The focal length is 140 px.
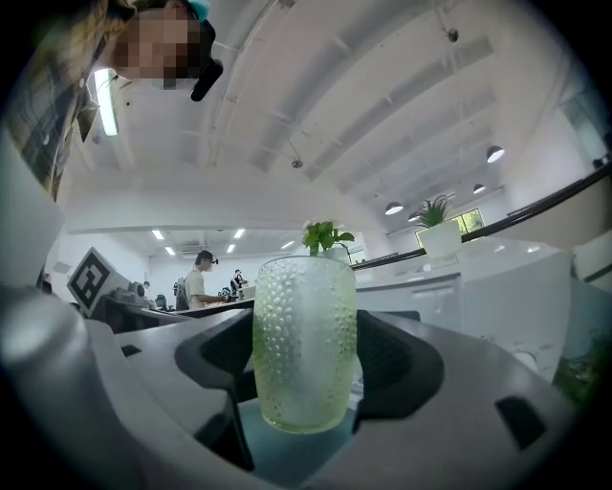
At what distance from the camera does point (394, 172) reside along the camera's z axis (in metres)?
3.557

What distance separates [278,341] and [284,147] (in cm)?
324.4

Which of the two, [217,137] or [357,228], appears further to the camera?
[357,228]

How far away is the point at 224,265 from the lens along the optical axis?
4944mm

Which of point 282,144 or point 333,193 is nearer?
point 282,144

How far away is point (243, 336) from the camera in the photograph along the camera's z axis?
0.070 meters

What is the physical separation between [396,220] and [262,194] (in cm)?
510.1

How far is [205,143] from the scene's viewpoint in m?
1.868

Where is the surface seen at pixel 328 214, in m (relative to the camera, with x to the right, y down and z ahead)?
(0.653, -0.803, 4.237)

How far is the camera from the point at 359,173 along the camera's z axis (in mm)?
3804

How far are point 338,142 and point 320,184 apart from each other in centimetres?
152.1

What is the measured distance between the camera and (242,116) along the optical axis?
68.83 inches

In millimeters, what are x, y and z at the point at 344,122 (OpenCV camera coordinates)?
(773, -2414, 2385)

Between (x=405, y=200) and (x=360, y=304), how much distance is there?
18.900 ft

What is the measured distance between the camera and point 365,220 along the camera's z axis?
5183 mm

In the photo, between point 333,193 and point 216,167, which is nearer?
point 216,167

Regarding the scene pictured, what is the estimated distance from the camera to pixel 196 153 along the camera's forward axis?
2059 millimetres

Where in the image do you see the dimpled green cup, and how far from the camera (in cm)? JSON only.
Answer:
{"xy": [303, 340], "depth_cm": 6.6}
